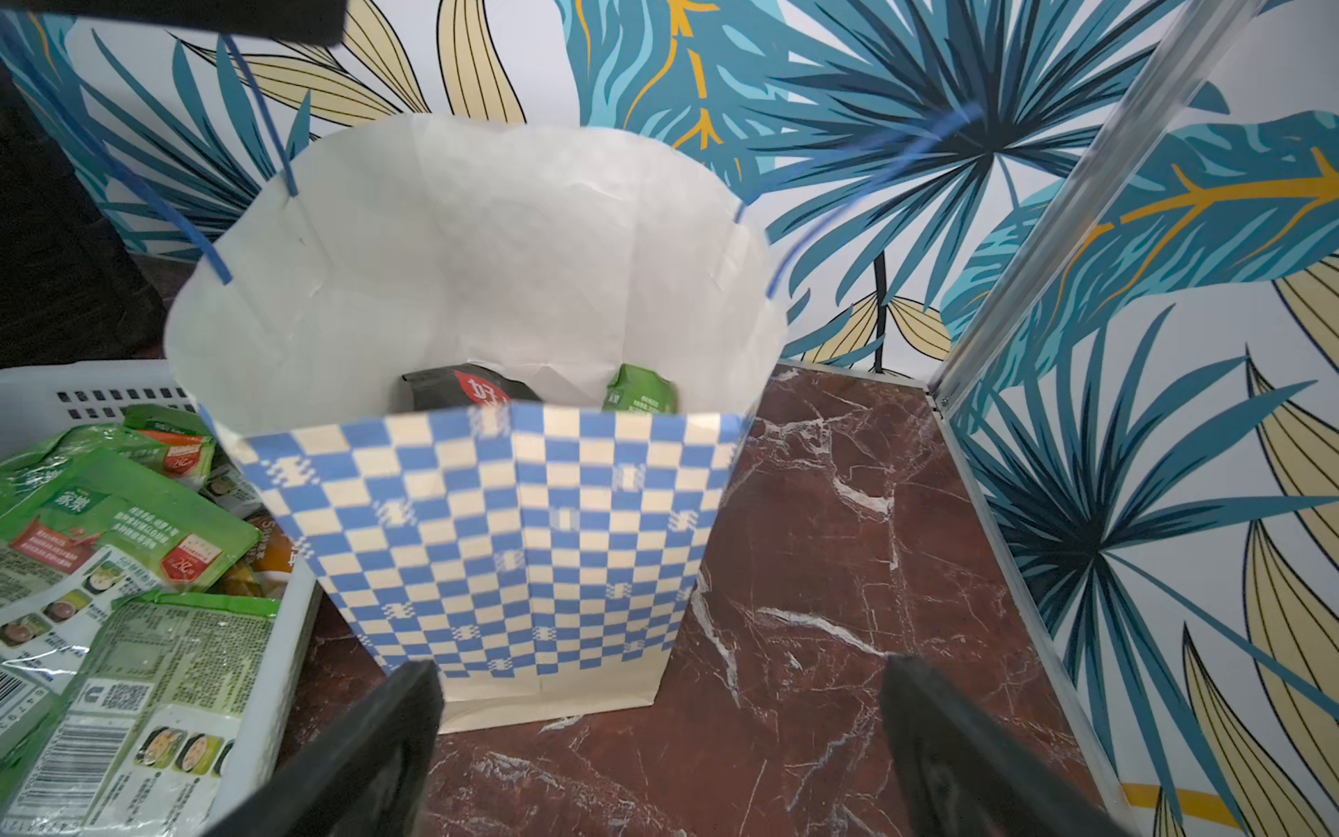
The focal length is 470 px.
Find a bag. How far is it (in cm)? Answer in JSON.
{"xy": [499, 533], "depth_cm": 18.2}
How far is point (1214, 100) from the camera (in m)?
0.404
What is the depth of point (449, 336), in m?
0.413
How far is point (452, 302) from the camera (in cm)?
39.9
